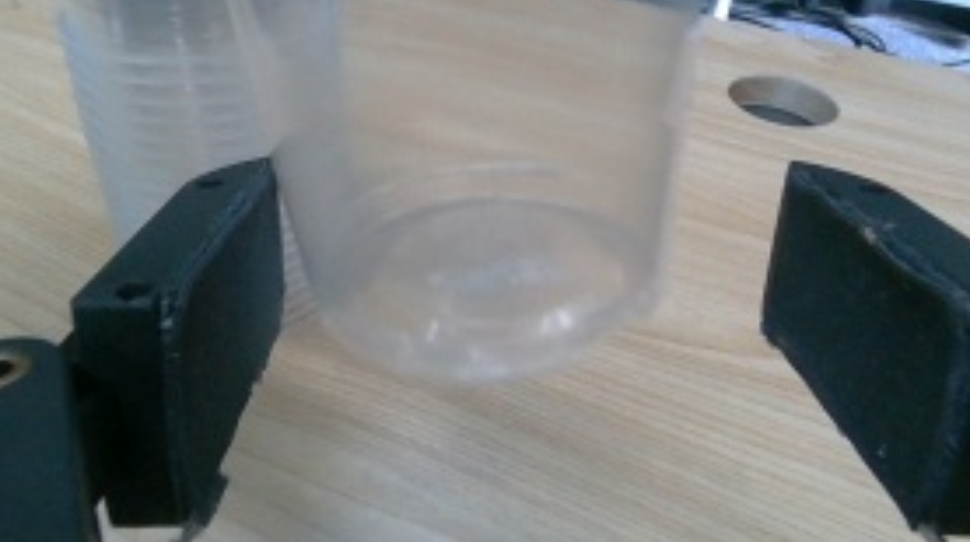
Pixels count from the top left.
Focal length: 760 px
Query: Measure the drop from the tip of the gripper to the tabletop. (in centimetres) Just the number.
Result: 10.0
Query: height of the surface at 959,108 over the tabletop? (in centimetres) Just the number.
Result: 0.0
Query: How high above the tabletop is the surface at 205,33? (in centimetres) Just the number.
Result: 9.7
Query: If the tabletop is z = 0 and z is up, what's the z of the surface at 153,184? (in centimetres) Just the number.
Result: 5.4
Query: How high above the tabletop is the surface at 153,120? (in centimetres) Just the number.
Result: 7.4
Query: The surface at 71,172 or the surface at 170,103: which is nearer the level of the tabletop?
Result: surface at 71,172
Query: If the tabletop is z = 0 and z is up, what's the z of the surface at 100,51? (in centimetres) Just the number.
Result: 9.0
